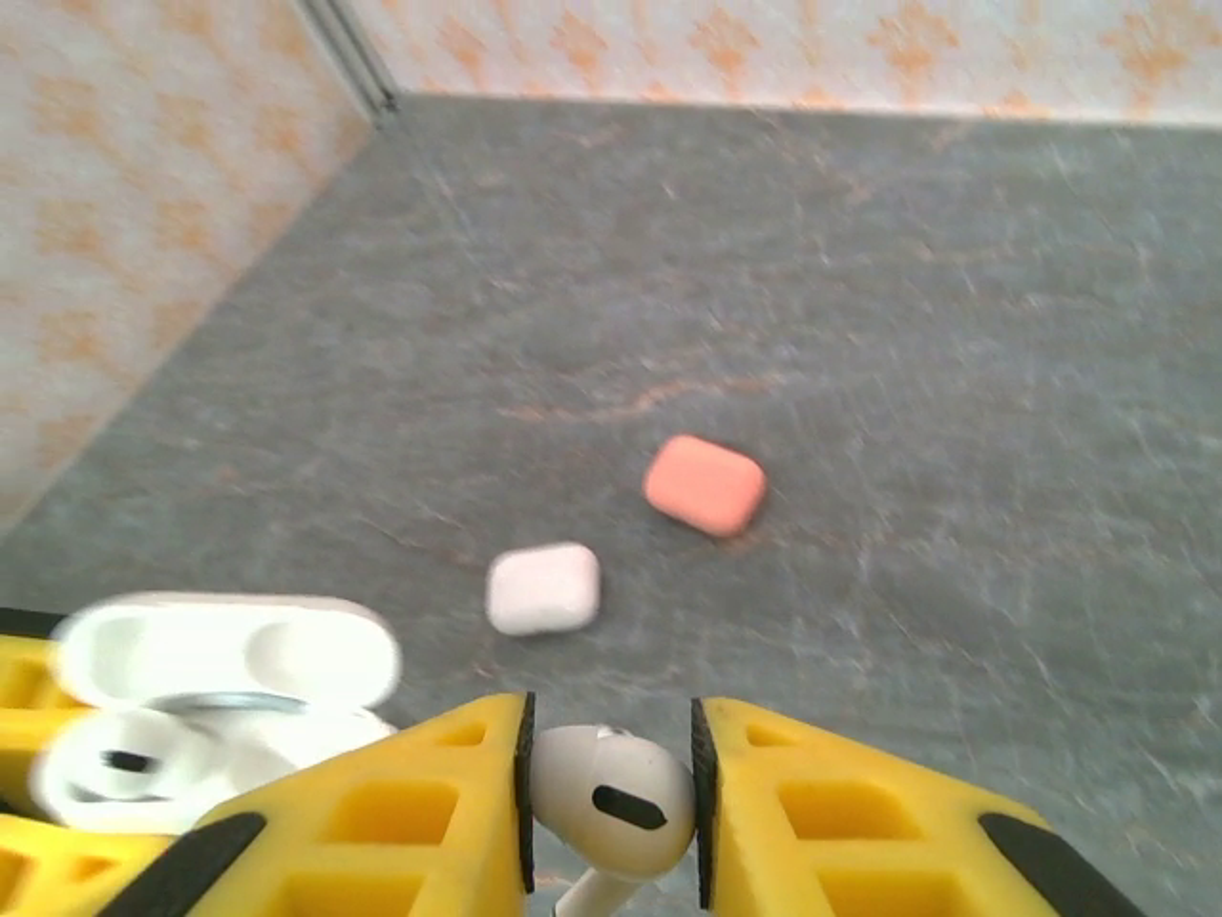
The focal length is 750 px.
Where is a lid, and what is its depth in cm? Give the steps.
Location: (128, 650)
Endpoints: (226, 595), (226, 690)
Span in pixels = 690 - 595 = 95 px
True span: about 1.8 cm
Depth = focal length * true span / span in pixels = 750 * 1.8 / 95 = 14.2 cm
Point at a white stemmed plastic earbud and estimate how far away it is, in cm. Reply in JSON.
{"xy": [613, 793], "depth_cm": 8.2}
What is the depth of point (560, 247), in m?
0.56
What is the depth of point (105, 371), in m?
0.69
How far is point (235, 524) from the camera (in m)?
0.50
